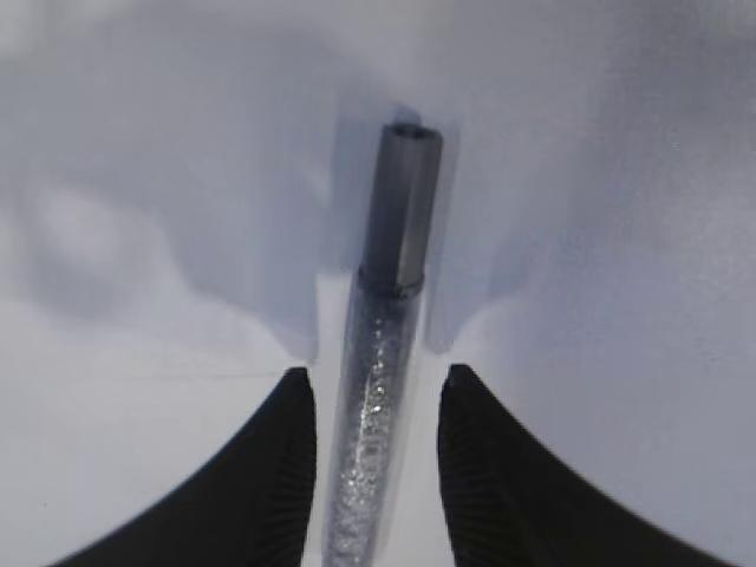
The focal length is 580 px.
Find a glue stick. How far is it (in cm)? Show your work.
Location: (376, 438)
Endpoints: (344, 340), (410, 351)
Size in pixels = sqrt((410 - 344)^2 + (351 - 340)^2) = 67 px
Physical size: about 1.5 cm
Depth = focal length * physical size / size in pixels = 580 * 1.5 / 67 = 13.0 cm
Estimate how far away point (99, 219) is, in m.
0.12
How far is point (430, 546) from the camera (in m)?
0.17
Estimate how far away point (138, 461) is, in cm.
15.2
